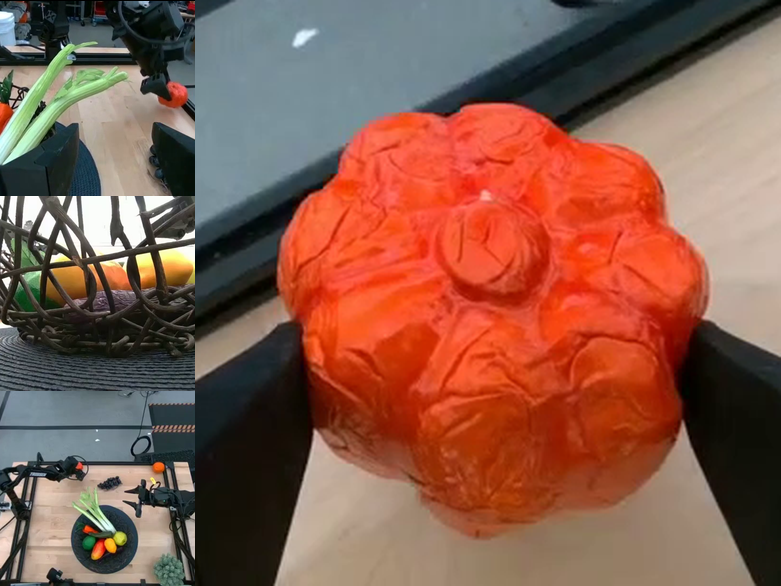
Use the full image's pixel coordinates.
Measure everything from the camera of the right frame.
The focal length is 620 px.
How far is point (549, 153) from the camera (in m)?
0.103
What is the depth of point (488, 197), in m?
0.096
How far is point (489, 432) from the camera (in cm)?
8.2
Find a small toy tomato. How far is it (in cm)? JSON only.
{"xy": [491, 312], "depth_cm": 8.7}
